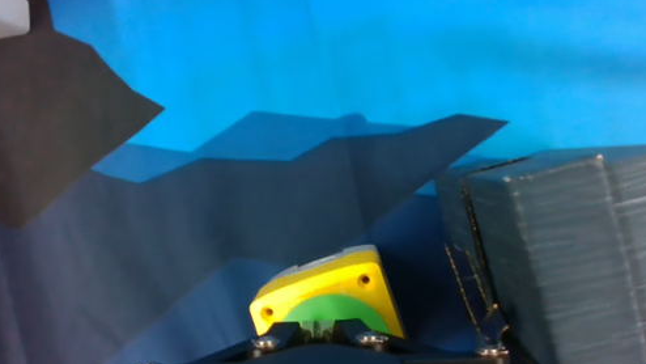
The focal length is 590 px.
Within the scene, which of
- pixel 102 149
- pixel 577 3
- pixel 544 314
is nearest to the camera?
pixel 544 314

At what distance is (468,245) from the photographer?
29.2 cm

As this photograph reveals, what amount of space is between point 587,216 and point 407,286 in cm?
17.0

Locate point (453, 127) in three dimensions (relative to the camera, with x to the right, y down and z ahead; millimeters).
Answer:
(78, -32, 352)

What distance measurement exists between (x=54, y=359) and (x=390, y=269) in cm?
22.2

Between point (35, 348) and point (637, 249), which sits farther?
point (35, 348)

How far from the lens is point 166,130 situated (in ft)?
1.204

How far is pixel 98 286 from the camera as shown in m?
0.376

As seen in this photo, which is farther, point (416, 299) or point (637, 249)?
point (416, 299)

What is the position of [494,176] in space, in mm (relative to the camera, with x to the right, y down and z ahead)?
(67, -2, 229)

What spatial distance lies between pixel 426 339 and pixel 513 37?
0.615 ft

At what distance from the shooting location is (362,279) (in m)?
0.303

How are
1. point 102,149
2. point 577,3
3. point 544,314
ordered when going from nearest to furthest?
point 544,314, point 577,3, point 102,149

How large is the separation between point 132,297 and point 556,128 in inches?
10.97

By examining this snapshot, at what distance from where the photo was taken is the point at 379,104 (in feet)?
1.164

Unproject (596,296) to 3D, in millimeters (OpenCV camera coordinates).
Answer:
(94, 39, 203)

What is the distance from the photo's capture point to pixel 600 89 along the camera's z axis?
34.3 centimetres

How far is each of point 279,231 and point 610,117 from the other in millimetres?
206

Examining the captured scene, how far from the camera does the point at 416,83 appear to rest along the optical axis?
1.155 ft

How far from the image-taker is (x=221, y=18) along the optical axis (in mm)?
360

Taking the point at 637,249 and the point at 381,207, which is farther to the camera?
the point at 381,207

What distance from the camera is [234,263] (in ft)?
1.208

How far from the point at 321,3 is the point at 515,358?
225 mm
